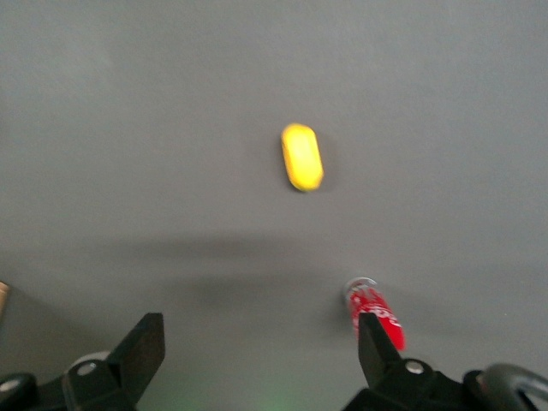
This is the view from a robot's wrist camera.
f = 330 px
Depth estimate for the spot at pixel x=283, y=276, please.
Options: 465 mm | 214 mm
465 mm
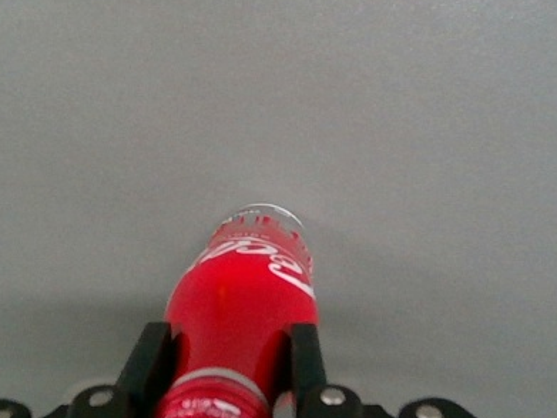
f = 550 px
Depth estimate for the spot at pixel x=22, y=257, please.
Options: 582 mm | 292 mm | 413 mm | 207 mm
292 mm
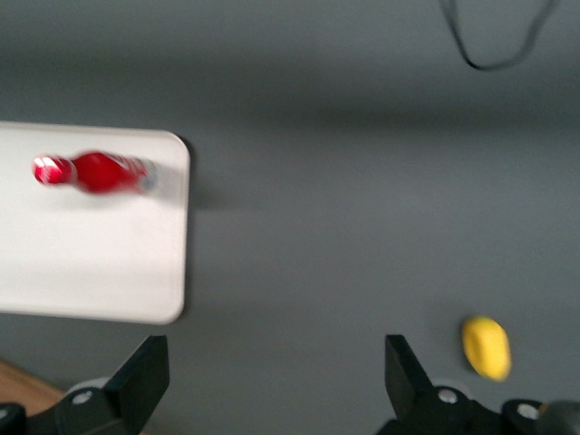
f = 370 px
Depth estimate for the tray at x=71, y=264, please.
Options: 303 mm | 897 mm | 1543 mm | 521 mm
521 mm
